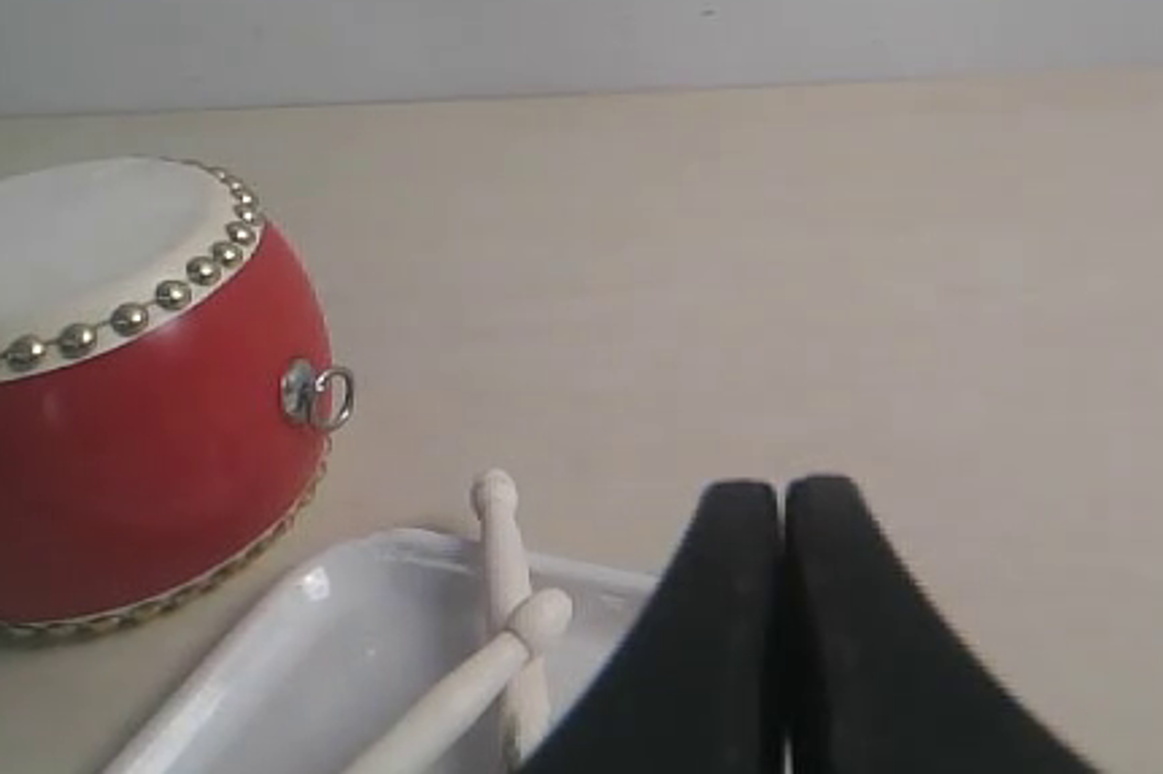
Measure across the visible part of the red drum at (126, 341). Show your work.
Physical size: about 13.6 cm
Endpoints: (126, 160), (126, 621)
Apparent size = 621 - 160 = 461 px
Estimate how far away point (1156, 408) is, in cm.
43.6
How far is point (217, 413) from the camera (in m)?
0.369
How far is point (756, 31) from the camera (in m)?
0.665
